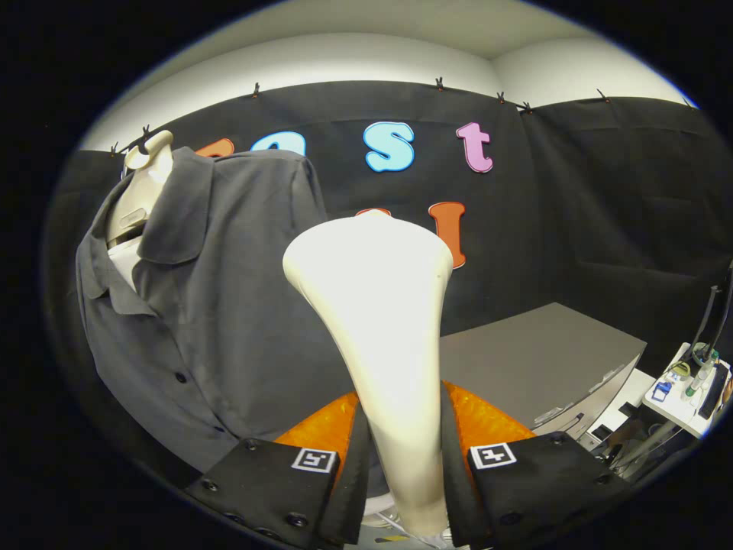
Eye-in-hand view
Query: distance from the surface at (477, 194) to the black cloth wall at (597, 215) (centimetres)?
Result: 62.1 cm
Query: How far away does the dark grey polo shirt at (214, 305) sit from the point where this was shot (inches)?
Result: 8.8 in
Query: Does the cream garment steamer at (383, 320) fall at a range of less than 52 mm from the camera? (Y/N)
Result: N
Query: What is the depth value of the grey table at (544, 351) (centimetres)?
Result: 37.8 cm
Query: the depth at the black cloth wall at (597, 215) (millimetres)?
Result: 759 mm
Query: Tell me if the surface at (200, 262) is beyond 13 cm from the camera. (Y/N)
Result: Y
